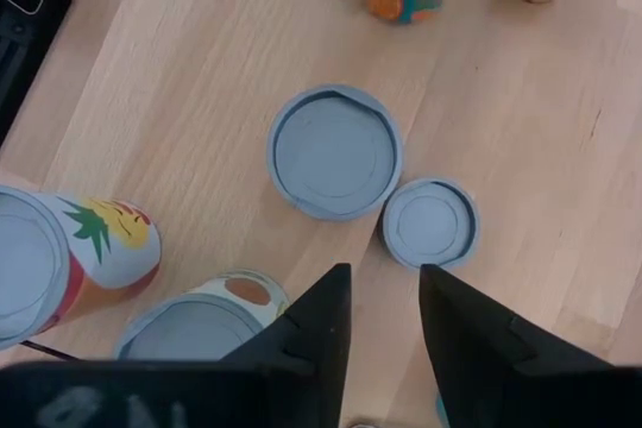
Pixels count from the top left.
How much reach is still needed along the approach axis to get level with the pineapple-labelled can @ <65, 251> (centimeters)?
3.9cm
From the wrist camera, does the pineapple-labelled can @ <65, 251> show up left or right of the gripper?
Left
